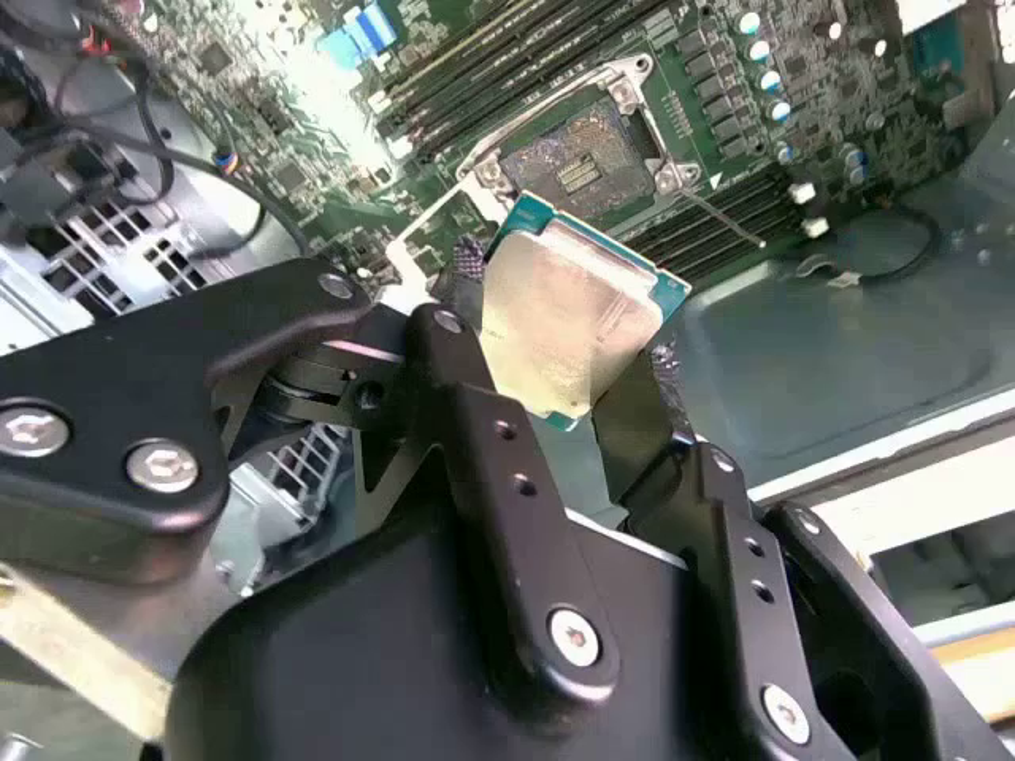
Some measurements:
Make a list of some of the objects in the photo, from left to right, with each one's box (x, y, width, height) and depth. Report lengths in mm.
black cable: [0, 0, 87, 55], 265 mm
black cable: [13, 125, 65, 41], 232 mm
black cable: [67, 119, 244, 138], 308 mm
green motherboard: [109, 0, 857, 285], 294 mm
black cable: [116, 71, 60, 135], 309 mm
black cable: [178, 71, 60, 83], 298 mm
black cable: [187, 206, 81, 56], 350 mm
black RAM slot: [379, 0, 187, 133], 271 mm
black RAM slot: [400, 0, 215, 132], 286 mm
black RAM slot: [414, 0, 257, 160], 296 mm
metal CPU socket: [500, 98, 155, 121], 299 mm
black cable: [860, 203, 84, 82], 285 mm

